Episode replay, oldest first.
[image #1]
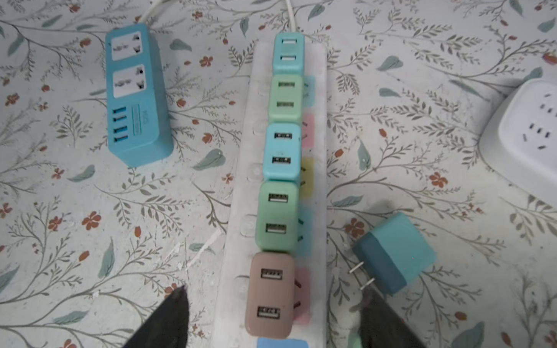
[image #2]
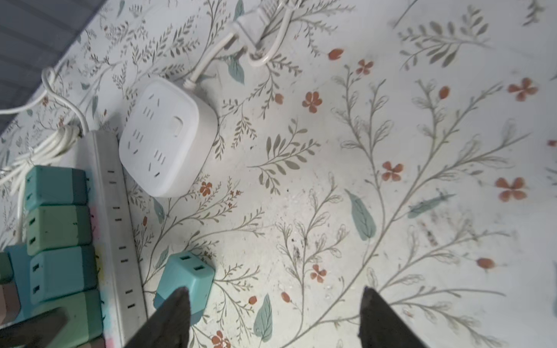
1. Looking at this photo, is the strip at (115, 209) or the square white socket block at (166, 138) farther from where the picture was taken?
The strip
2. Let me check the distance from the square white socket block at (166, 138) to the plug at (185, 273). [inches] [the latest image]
4.5 inches
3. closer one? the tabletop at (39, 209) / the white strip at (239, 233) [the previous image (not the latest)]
The white strip
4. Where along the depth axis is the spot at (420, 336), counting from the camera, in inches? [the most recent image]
6.6 inches
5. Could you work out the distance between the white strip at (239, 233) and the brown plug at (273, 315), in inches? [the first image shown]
2.9 inches
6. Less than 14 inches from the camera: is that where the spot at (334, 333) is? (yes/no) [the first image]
Yes
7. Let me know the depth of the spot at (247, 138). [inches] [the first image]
9.2 inches
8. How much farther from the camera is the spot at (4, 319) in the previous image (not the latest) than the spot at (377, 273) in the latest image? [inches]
1.6 inches
